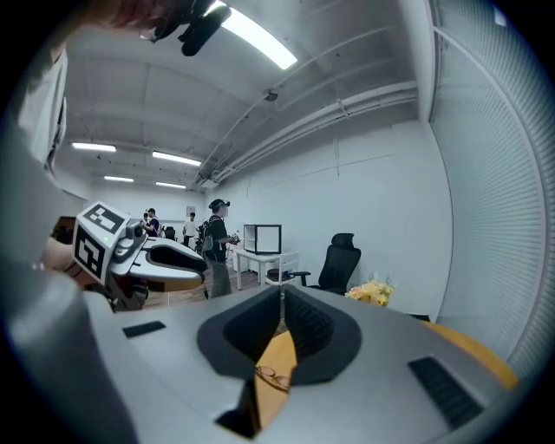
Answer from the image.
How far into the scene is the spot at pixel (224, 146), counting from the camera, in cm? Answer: 326.4
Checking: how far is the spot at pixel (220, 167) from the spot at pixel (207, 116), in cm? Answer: 187.9
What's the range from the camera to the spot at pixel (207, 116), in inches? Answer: 87.3
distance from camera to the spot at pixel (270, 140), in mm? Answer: 2075
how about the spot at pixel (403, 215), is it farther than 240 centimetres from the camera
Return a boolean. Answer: false
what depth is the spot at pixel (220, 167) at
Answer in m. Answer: 3.967
